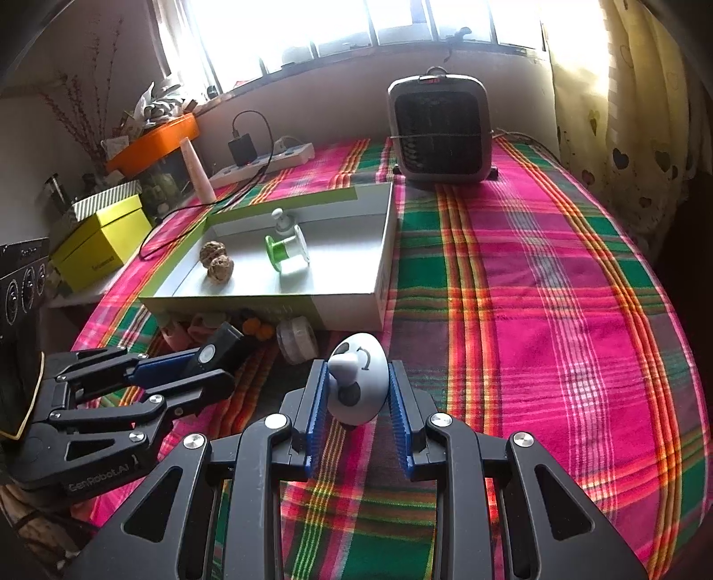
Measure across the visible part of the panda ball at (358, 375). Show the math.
Physical size ≈ 4.2 cm
Endpoints: (358, 333), (358, 424)
Size in pixels = 424 − 333 = 91 px
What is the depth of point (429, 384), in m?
0.143
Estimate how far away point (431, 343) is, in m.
0.160
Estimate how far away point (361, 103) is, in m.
0.505
